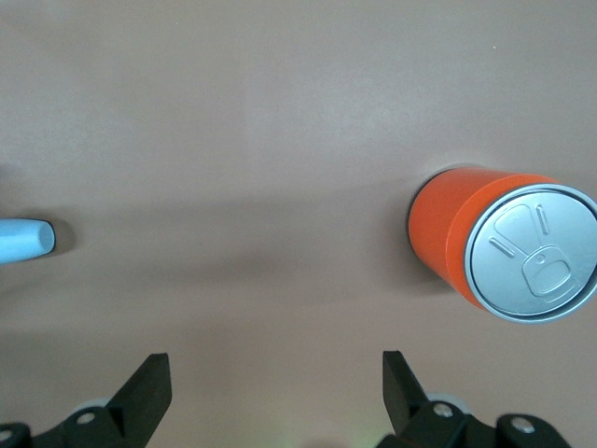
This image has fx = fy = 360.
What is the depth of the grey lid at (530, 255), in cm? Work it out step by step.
Physical size ≈ 16.3 cm
Endpoints: (530, 186), (530, 322)
Size in pixels = 322 − 186 = 136 px
Distance from the camera = focal length × physical size / size in pixels = 360 × 16.3 / 136 = 43.1 cm
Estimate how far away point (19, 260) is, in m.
0.571
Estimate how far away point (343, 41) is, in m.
0.550
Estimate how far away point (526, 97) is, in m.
0.560
